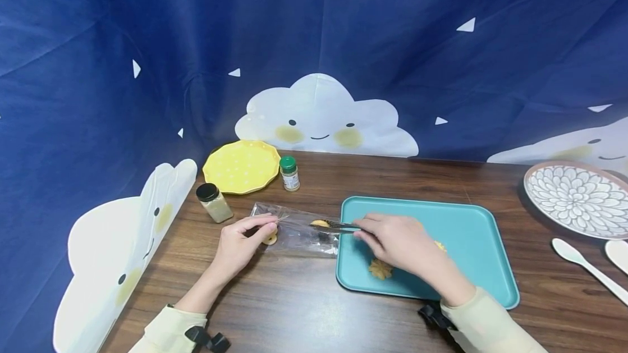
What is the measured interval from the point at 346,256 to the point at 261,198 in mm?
253

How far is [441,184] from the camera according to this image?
2.082 feet

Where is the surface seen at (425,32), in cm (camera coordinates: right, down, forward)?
(17.4, -25.0, 42.9)

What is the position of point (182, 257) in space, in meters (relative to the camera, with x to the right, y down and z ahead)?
(-0.275, 0.189, 0.549)

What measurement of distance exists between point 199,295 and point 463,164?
2.171ft

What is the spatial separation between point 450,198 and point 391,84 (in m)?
0.307

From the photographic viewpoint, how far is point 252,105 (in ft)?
2.079

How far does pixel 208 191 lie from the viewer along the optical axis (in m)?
0.531

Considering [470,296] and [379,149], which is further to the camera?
[379,149]

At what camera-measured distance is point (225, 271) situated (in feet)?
1.494

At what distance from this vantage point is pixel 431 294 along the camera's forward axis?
460 millimetres

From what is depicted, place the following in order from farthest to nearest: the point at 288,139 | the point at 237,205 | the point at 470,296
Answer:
the point at 288,139 → the point at 237,205 → the point at 470,296

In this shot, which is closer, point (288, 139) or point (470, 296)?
point (470, 296)

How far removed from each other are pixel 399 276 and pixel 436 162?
351mm

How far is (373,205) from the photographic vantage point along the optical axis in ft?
1.947

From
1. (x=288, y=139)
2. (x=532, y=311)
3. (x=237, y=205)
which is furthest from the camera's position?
(x=288, y=139)

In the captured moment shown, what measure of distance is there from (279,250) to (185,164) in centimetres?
31.1

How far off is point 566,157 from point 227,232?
2.491 ft

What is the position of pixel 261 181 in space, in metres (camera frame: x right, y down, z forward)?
(-0.129, 0.013, 0.650)

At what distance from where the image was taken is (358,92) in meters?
0.542

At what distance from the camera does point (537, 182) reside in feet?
2.009

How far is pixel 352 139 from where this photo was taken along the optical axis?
26.03 inches

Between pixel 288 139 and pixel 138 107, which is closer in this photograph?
pixel 138 107
